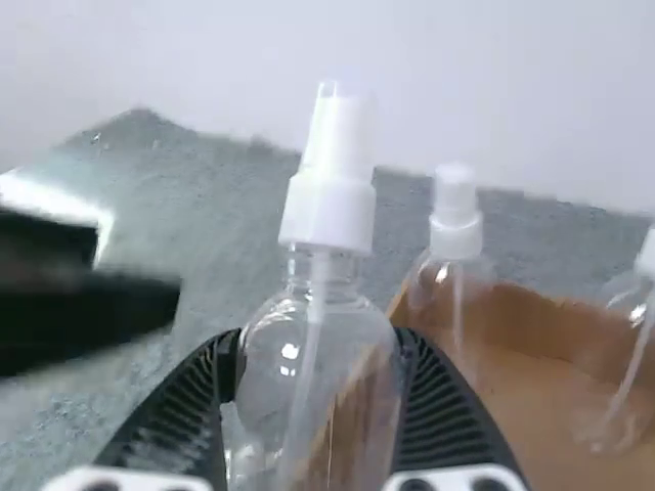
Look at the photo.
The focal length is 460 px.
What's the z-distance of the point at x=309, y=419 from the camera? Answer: Roughly 11.3 centimetres.
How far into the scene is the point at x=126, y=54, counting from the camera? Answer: 76.6 centimetres, roughly.
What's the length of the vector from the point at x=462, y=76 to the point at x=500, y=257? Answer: That's roughly 21.6 centimetres.
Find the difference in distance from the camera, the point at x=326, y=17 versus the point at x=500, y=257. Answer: 9.7 centimetres, approximately.
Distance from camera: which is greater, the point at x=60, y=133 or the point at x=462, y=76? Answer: The point at x=60, y=133 lies farther out.
